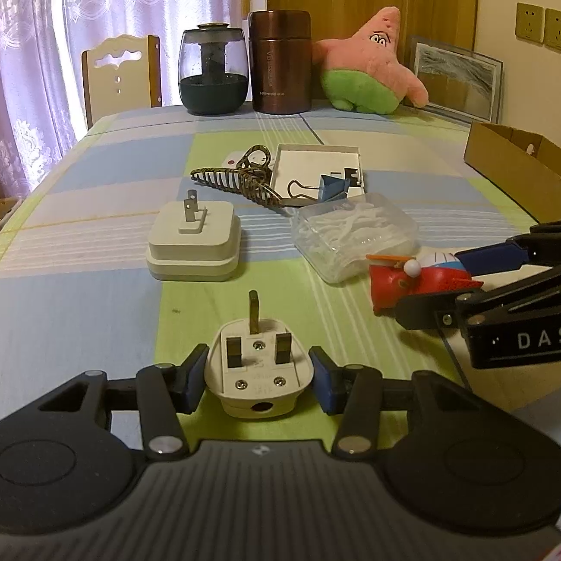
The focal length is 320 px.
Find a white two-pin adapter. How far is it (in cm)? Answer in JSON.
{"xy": [194, 242], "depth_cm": 20.2}
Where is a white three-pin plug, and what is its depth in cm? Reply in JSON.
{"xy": [259, 371], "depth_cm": 13.5}
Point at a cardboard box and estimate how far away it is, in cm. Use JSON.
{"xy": [528, 173], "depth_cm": 26.4}
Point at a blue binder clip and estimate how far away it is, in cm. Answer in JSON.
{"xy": [330, 188], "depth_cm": 24.3}
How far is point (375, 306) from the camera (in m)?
0.189
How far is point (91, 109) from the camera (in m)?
1.078
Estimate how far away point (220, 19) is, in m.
1.058
